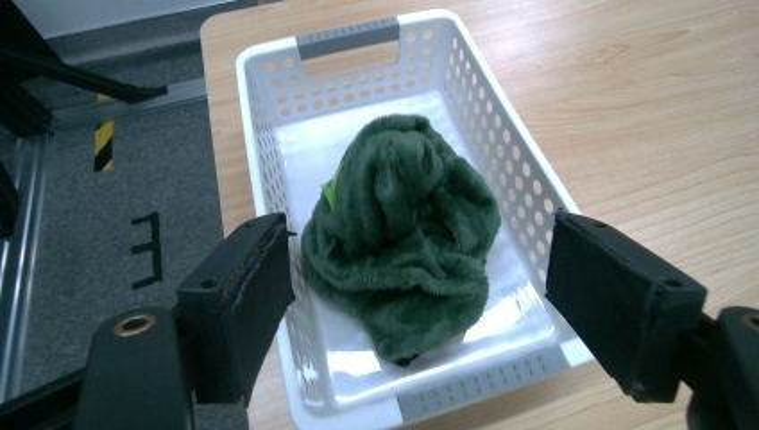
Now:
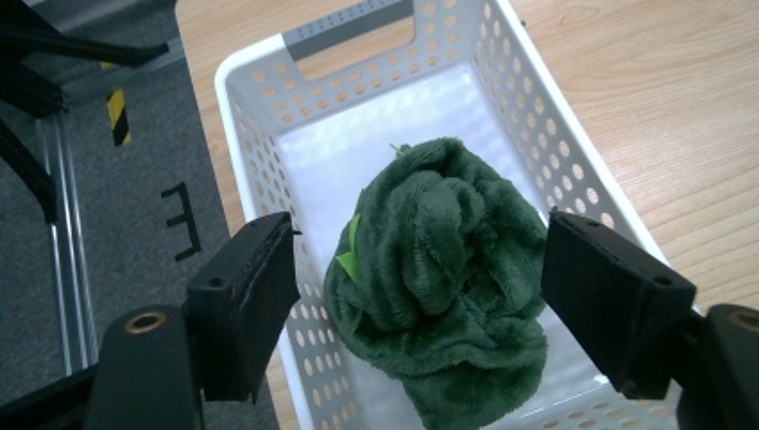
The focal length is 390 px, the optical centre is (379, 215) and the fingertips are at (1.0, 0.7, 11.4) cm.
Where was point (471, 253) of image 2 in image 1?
[430, 209]
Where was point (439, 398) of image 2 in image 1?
[394, 322]
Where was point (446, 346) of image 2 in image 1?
[405, 264]
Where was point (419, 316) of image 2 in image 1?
[383, 237]
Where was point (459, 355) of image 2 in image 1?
[414, 276]
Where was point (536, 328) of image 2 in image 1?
[479, 264]
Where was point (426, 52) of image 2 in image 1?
[406, 75]
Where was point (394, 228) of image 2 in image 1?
[372, 152]
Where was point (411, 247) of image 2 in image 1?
[384, 166]
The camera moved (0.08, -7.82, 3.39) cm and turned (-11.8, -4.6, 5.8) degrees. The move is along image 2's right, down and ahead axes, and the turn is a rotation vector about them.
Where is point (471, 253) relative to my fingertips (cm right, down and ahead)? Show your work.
In image 1: (430, 209)
Lens distortion: small
With the camera's turn undone = (430, 209) rotated by (11.8, 4.6, -5.8) degrees = (459, 120)
Disparity in y = 120 - 253 = -133 px
Pixels from centre = 120 - 215 = -95 px
Depth = (focal length * move down - pixels from centre * move ahead) / disparity = (390 * (-7.82) - (-95) * 3.39) / (-133) = (-3049.8 - (-322.05)) / (-133) = -2727.75 / (-133) = 20.5 cm
Right of the camera = (x - centre x) * depth / focal length = (471 - 379) * 20.5 / 390 = 4.8 cm
Down from the camera = (y - centre y) * depth / focal length = (253 - 215) * 20.5 / 390 = 2.0 cm
Offset = (right, down, depth) - fingertips = (4.8, 2.0, 20.5) - (1.0, 0.7, 11.4) = (3.8, 1.3, 9.1) cm
Would closing now pinch that exact spot? no
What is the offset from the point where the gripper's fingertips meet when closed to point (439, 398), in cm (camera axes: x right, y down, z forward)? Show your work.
In image 1: (394, 322)
Lens distortion: small
With the camera's turn undone = (394, 322) rotated by (11.8, 4.6, -5.8) degrees = (431, 236)
Disparity in y = 236 - 398 = -162 px
Pixels from centre = 236 - 215 = 21 px
Depth = (focal length * move down - pixels from centre * move ahead) / disparity = (390 * (-7.82) - 21 * 3.39) / (-162) = (-3049.8 - 71.19) / (-162) = -3120.99 / (-162) = 19.3 cm
Right of the camera = (x - centre x) * depth / focal length = (439 - 379) * 19.3 / 390 = 3.0 cm
Down from the camera = (y - centre y) * depth / focal length = (398 - 215) * 19.3 / 390 = 9.1 cm
Offset = (right, down, depth) - fingertips = (3.0, 9.1, 19.3) - (1.0, 0.7, 11.4) = (2.0, 8.4, 7.9) cm
Would closing now pinch that exact spot? no
